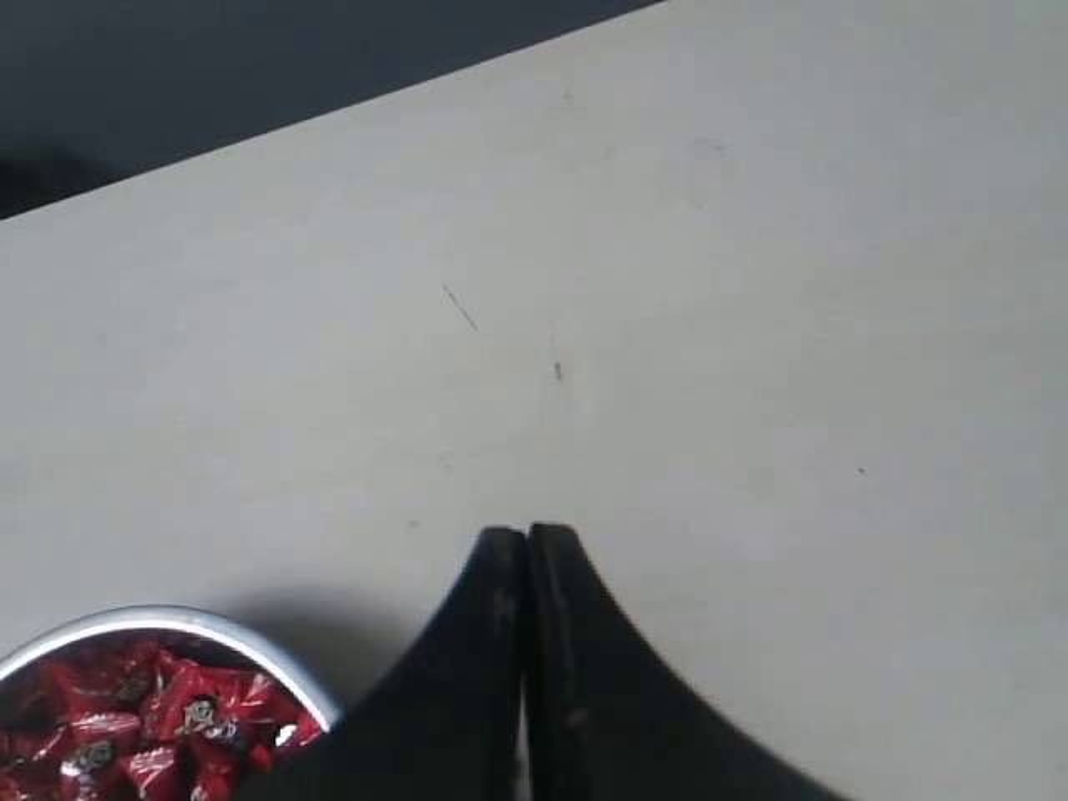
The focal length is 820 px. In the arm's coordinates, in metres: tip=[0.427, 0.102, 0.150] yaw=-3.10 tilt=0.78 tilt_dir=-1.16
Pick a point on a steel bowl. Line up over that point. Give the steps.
Steel bowl: pixel (209, 638)
Where the gripper would land: (692, 638)
Offset right in the picture ≈ -0.162 m
Offset up in the picture ≈ -0.001 m
Picture right, in the arm's axes = (cos(yaw), sin(yaw)) = (cos(-3.10), sin(-3.10)) = (-0.999, -0.042)
Picture up, in the arm's axes = (-sin(yaw), cos(yaw)) = (0.042, -0.999)
Move = offset right × picture right + offset up × picture up = -0.162 × (-0.999, -0.042) + (-0.001) × (0.042, -0.999) = (0.162, 0.008) m
Goal = tip + move = (0.427, 0.102) + (0.162, 0.008) = (0.589, 0.110) m
Length of the move = √(0.162² + 0.008²) = 0.162 m
Already lined up (within 0.02 m)? 0.162 ≥ 0.02, so no
